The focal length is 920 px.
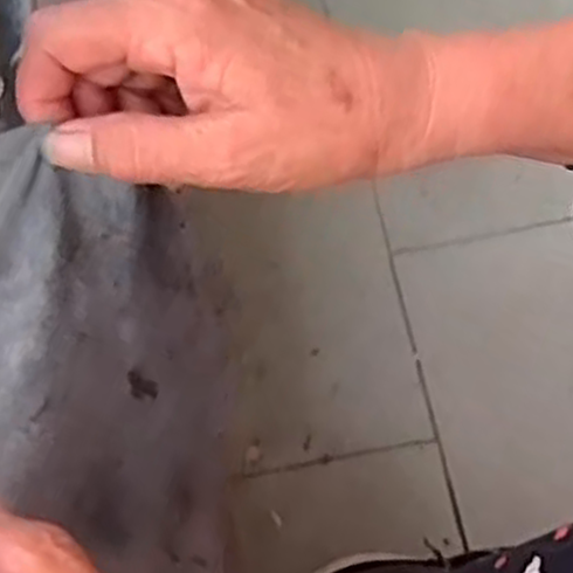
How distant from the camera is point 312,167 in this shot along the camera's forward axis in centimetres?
28.8

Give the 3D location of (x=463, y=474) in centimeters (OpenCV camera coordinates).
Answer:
(17.3, 18.4, 92.1)

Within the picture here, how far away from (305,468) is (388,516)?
0.092 meters

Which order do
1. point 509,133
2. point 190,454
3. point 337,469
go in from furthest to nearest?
point 337,469
point 190,454
point 509,133

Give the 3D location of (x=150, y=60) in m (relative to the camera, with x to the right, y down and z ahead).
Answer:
(-0.042, -0.069, 0.277)

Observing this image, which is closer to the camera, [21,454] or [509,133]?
[21,454]

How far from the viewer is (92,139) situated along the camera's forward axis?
28.6 centimetres

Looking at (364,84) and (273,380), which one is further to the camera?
(273,380)

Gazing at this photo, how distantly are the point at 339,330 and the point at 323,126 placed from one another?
0.684 meters

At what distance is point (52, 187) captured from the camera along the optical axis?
0.292 metres

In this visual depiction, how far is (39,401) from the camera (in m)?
0.278

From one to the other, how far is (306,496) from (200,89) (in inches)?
26.50

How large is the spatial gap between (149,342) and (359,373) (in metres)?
0.635

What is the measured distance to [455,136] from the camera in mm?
301

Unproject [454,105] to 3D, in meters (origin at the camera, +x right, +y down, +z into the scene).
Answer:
(0.054, -0.058, 0.294)

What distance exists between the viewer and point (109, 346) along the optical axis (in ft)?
0.999

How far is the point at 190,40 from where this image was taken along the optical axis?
0.272m

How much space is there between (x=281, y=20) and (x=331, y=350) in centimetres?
68.9

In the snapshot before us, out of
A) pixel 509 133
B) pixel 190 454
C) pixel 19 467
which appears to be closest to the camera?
pixel 19 467

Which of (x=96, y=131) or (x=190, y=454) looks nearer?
(x=96, y=131)

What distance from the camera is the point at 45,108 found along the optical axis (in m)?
0.289

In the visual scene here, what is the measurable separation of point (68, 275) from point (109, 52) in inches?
2.84

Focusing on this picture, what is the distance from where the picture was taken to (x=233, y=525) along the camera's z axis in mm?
885
